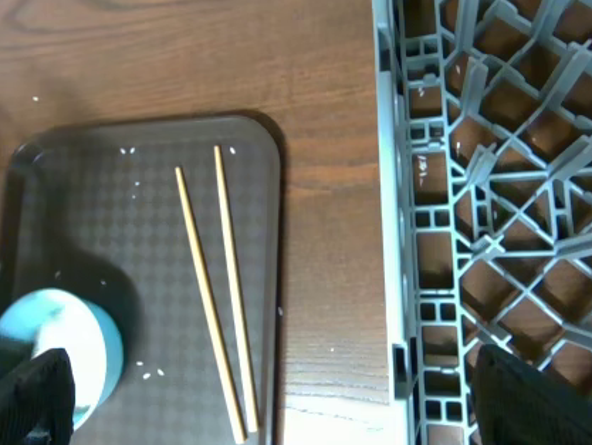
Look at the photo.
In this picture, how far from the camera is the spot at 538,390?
3.0 inches
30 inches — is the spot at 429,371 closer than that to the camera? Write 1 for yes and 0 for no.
1
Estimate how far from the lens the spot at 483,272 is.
13.1 inches
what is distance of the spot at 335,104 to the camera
15.3 inches
